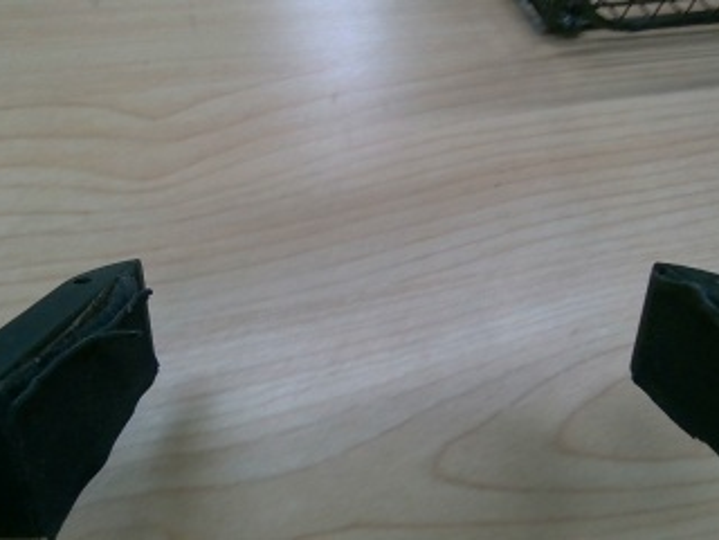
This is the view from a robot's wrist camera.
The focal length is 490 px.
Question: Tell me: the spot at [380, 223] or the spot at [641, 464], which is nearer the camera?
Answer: the spot at [641, 464]

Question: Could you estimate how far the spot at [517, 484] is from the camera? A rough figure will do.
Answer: ~11 cm

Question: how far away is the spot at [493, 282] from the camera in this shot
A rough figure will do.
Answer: ~13 cm

